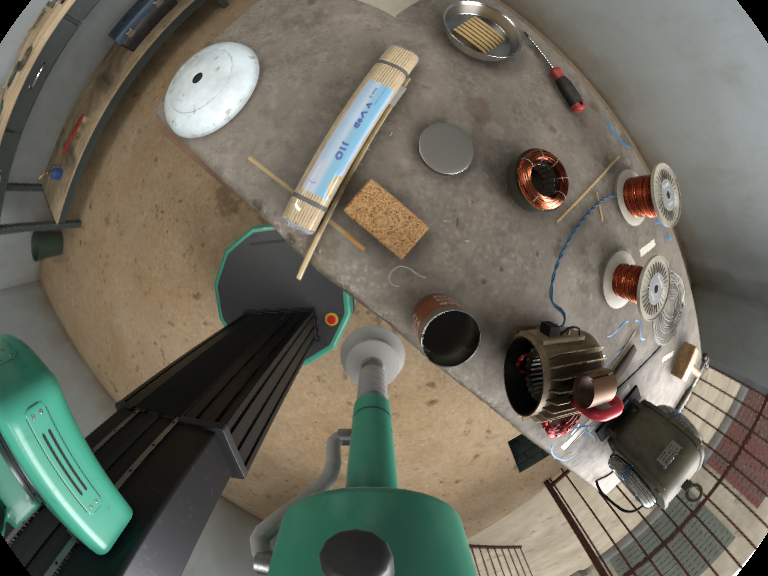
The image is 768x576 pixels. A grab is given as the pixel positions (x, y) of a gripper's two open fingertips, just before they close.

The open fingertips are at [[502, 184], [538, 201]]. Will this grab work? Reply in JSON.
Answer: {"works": false, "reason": "finger_hits_object"}

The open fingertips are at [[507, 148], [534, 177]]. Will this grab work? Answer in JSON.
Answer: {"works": true}

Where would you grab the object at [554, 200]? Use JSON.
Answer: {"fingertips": [[504, 201], [537, 185]]}

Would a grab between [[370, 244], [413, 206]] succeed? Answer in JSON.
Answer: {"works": true}

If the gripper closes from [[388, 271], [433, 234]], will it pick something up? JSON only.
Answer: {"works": false, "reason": "slips"}

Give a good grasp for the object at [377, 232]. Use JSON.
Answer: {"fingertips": [[367, 240], [403, 198]]}

